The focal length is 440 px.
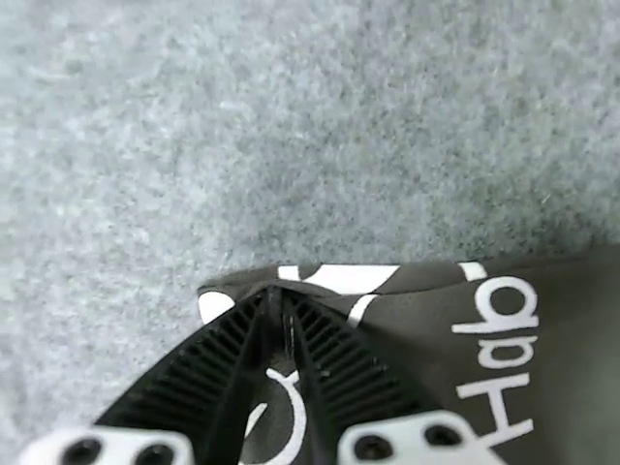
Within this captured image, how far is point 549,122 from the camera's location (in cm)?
10.9

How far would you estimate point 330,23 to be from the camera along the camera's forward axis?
0.335ft

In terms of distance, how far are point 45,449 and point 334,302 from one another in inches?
2.67

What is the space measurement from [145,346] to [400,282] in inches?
2.82

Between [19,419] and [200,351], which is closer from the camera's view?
[200,351]

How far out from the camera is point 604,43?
4.10 inches

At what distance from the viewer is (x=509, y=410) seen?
0.11 meters

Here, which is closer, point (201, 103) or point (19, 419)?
point (201, 103)

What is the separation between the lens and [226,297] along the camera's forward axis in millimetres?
116

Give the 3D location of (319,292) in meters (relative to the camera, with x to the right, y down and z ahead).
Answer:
(0.006, 0.017, 0.114)

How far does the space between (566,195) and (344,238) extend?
58 millimetres

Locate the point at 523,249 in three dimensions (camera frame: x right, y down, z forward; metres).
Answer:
(0.060, 0.006, 0.117)

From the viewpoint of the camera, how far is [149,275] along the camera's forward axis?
0.12 m

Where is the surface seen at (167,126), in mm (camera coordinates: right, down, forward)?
(-32, -25, 107)

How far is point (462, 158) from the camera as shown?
0.363ft

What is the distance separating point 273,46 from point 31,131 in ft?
0.20

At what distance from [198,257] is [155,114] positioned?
0.04 m

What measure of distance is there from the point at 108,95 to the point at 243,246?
49 millimetres

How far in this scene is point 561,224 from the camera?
116 mm

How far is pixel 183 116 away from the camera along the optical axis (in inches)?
4.20
